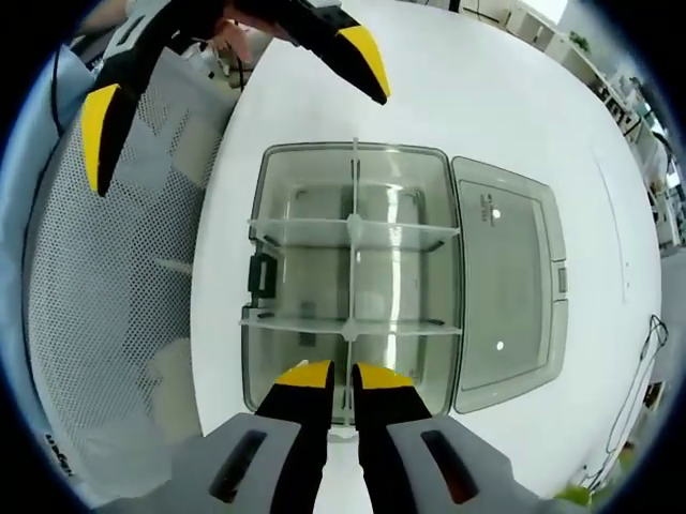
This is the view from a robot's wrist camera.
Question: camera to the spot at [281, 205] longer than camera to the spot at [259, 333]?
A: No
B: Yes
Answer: B

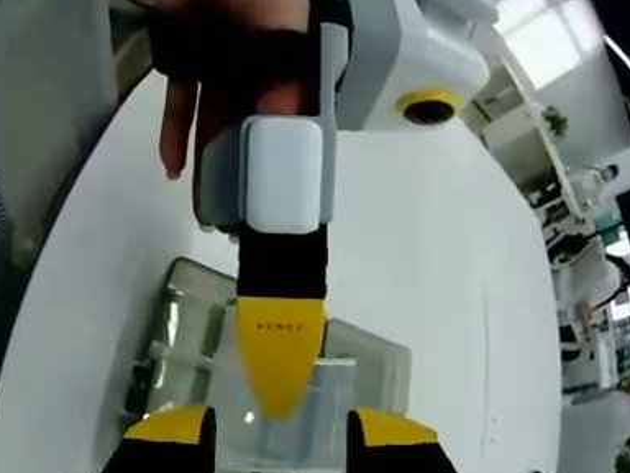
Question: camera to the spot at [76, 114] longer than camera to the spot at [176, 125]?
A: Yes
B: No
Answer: A

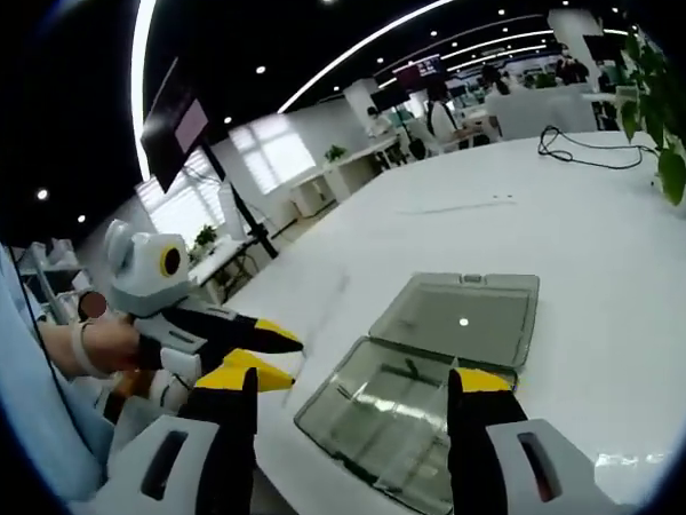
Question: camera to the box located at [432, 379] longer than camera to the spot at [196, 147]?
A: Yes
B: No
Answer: B

